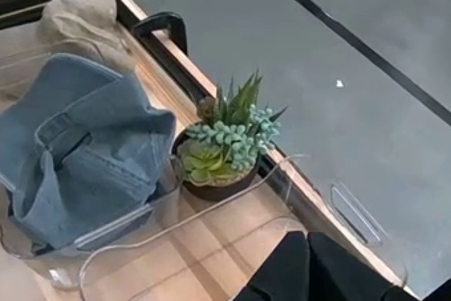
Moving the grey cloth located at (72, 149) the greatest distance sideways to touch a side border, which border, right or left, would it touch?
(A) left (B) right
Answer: (B) right
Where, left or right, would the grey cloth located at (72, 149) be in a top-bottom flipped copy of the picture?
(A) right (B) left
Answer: (B) left
